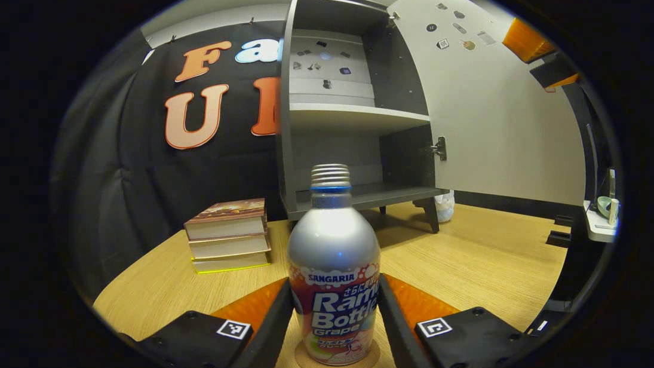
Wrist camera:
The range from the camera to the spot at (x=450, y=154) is 14.3 inches.
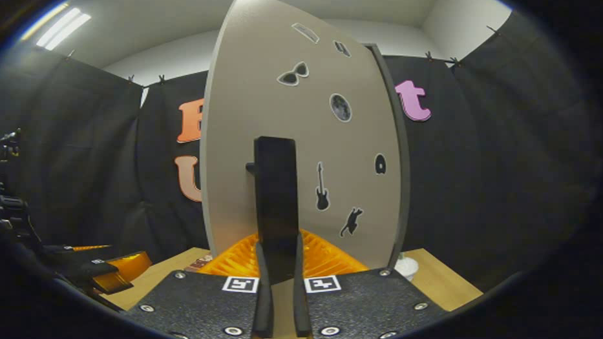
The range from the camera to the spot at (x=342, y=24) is 48.7 inches.
